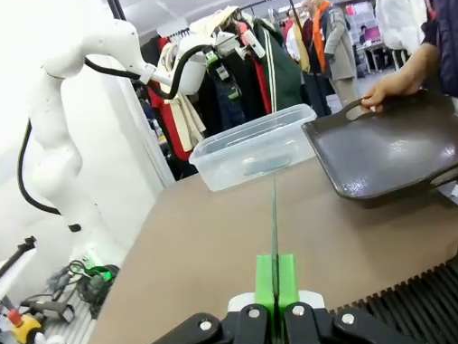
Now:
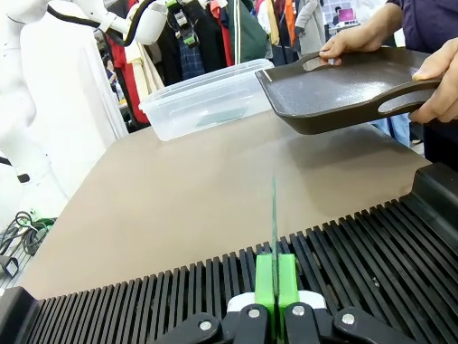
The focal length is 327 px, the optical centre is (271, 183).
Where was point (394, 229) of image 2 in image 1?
[441, 292]
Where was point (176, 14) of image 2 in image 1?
[218, 68]
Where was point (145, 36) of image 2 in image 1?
[188, 88]
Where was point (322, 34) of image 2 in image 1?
[352, 58]
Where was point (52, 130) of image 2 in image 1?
[94, 171]
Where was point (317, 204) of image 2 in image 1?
[373, 267]
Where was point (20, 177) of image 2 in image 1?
[71, 227]
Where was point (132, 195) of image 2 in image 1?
[192, 253]
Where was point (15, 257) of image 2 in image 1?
[71, 304]
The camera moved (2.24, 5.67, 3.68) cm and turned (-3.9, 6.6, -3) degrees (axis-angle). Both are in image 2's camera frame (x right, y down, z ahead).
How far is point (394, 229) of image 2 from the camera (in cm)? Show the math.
Match in image 1: (441, 292)
Lens distortion: too large to triangulate
Estimated depth ≈ 26.9 cm
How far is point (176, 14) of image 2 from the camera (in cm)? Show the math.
Match in image 1: (218, 68)
Lens distortion: too large to triangulate
Estimated depth ≈ 67.8 cm
